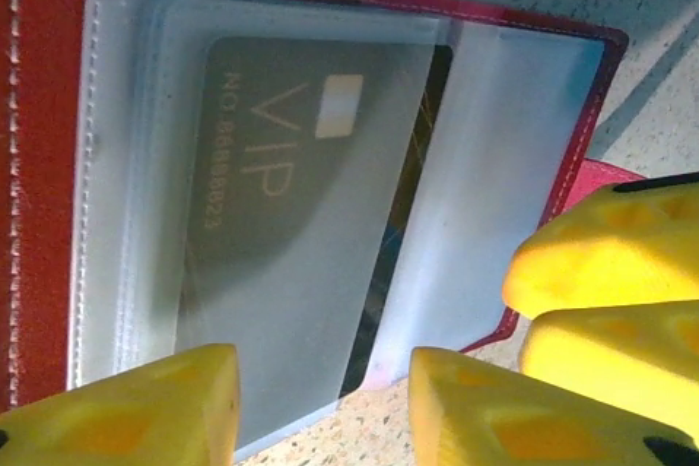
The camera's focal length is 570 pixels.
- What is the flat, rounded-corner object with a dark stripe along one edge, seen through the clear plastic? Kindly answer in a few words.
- A VIP card
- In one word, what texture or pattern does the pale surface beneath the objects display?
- Speckled
- How far left or right of the fingertips is the grey credit card marked VIP at (288, 197)? A rough figure will do.
- 6 mm to the left.
- What forward advance puts the fingertips level with the grey credit card marked VIP at (288, 197)? A rough figure will do.
- 16 mm.
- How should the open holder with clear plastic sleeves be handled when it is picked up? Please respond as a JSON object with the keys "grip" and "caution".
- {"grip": "Grasp the holder gently by its stitched outer edge.", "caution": "Avoid pulling or creasing the thin plastic sleeves."}
